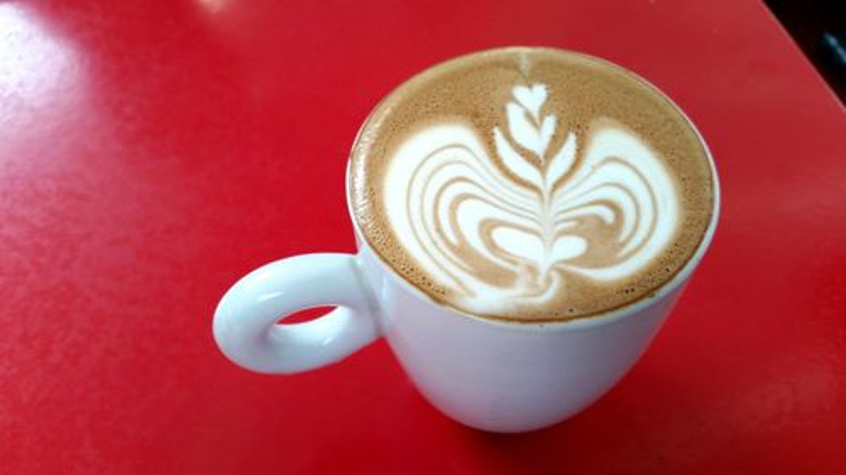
Tell me how wide the cup rim is.
[A] 8.6 centimetres
[B] 2.1 centimetres
[C] 4.3 centimetres
[D] 1.1 centimetres
A
From this photo, how wide is the cup handle?
[A] 41.5 centimetres
[B] 19.0 centimetres
[C] 8.7 centimetres
[D] 4.0 centimetres
D
Edge to edge, how wide is the coffee?
[A] 6.4 centimetres
[B] 13.3 centimetres
[C] 9.2 centimetres
[D] 19.2 centimetres
C
How far does the white ceramic cup extend at its longest?
[A] 10.5 centimetres
[B] 7.4 centimetres
A
what is distance of the cup handle to the camera
[A] 28.9 centimetres
[B] 83.2 centimetres
[C] 49.0 centimetres
[D] 141.3 centimetres
A
